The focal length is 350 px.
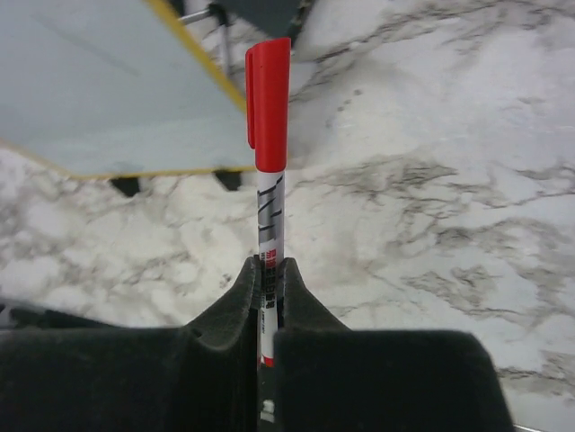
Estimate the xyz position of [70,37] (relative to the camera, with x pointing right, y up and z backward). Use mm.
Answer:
(-122, 100, -193)

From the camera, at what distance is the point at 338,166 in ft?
1.01

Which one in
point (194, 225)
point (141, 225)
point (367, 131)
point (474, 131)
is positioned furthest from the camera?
point (141, 225)

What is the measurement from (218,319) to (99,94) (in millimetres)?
227

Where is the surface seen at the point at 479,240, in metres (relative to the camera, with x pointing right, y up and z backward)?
(0.148, -0.017, -0.273)

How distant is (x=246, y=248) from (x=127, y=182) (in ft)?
0.52

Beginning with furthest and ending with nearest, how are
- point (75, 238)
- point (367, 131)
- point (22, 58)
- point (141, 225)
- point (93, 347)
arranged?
point (75, 238), point (141, 225), point (367, 131), point (22, 58), point (93, 347)

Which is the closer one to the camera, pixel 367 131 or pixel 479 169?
pixel 479 169

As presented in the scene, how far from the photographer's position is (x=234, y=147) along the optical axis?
0.28 metres

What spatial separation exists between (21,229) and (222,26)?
1.485 feet

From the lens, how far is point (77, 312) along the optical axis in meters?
0.51

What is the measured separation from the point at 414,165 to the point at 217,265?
22.7 centimetres

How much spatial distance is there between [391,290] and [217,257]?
0.18 meters

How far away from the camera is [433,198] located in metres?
0.28

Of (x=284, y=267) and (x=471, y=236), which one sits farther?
(x=471, y=236)

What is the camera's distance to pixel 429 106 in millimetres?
270

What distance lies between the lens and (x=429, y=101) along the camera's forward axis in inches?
10.61

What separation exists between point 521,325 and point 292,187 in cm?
21.9

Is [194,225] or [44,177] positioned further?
[44,177]

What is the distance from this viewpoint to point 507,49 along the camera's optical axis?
0.24 metres

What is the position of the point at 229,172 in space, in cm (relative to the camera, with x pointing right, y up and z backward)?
(-5.7, 4.3, -33.0)

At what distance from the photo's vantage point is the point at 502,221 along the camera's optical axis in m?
0.26

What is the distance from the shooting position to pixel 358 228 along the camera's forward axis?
31.2cm
